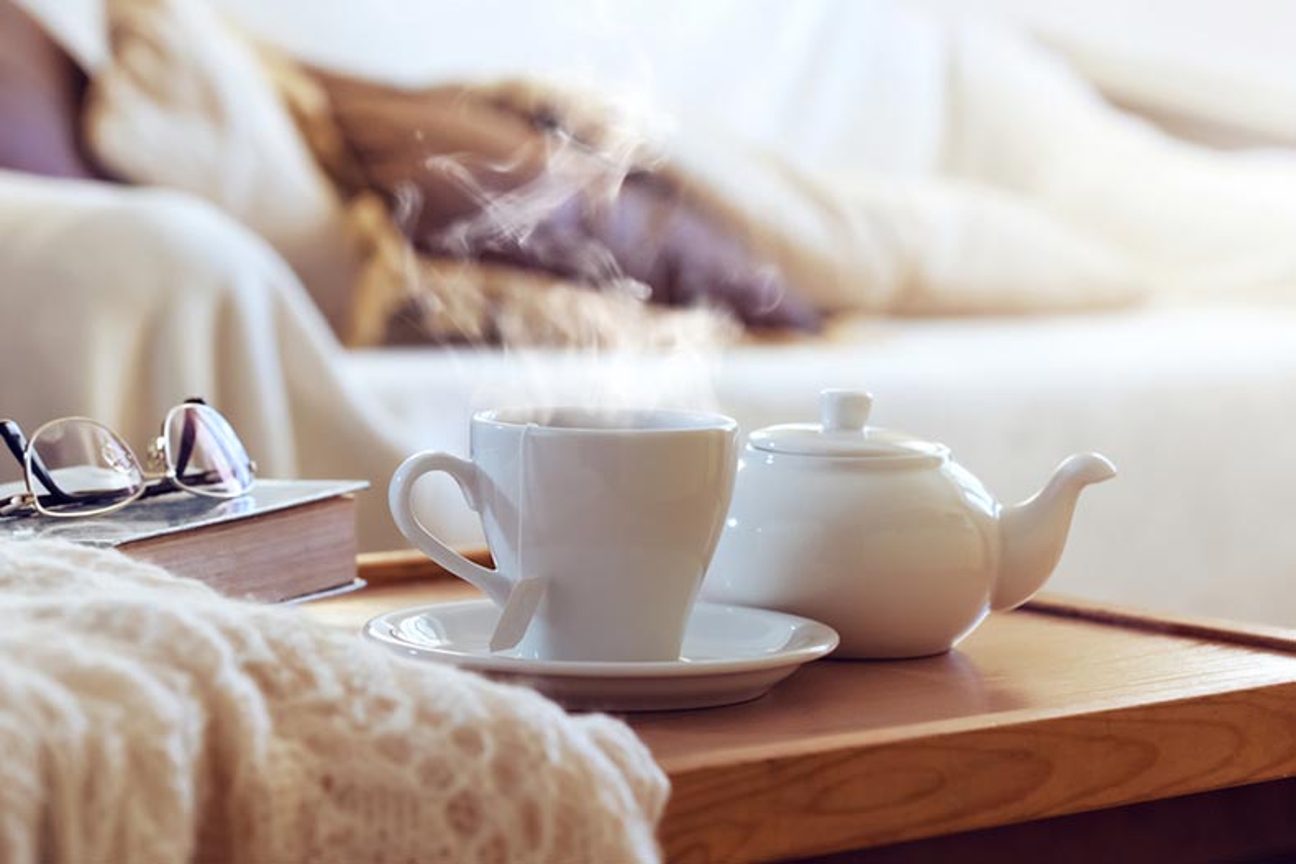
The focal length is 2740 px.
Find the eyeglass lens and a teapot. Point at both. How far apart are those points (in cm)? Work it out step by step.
Eyeglass lens: at (81, 469), depth ≈ 103.4 cm
Teapot: at (883, 532), depth ≈ 99.8 cm
Difference across the image ≈ 30.1 cm
Depth difference = 103.4 − 99.8 = 3.6 cm
Straight-line distance = √(difference across the image² + depth difference²) = √(30.1² + 3.6²) = 30.3 cm
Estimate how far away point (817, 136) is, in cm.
285.8
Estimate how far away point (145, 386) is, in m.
1.579
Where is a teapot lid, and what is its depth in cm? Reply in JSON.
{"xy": [842, 433], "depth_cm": 102.9}
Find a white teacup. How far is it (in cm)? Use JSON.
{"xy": [586, 523], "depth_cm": 91.4}
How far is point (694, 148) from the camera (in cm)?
230.6
